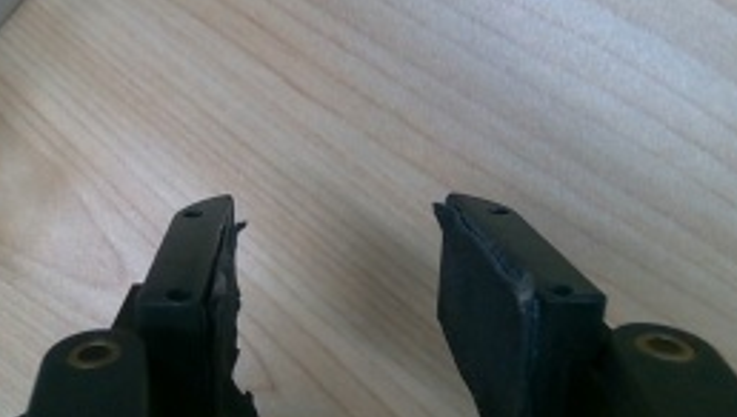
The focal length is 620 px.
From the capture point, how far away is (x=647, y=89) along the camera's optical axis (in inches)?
5.26

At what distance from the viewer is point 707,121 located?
0.441ft

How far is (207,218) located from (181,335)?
0.082ft

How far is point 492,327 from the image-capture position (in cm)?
8.2

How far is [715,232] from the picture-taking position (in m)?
0.135

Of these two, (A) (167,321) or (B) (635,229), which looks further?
(B) (635,229)

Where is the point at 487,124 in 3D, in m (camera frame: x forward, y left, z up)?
(0.132, -0.024, 0.017)

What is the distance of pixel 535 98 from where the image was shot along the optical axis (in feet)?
0.435

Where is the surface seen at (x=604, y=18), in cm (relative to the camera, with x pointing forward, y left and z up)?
(13.3, -4.7, 3.9)

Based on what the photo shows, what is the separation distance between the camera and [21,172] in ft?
0.419

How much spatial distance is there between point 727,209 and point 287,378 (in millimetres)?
96

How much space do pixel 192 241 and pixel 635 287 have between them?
0.309ft

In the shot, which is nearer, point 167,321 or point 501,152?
point 167,321

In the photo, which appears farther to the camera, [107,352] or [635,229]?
[635,229]

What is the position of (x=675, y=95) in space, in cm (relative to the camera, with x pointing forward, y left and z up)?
(13.4, -6.1, 2.3)

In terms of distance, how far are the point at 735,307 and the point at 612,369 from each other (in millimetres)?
80

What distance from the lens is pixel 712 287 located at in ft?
0.443

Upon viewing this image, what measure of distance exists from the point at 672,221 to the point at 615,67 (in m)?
0.033

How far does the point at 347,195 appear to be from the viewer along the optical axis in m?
0.131

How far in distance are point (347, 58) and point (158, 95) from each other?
0.041 meters

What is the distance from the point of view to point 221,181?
0.130 metres
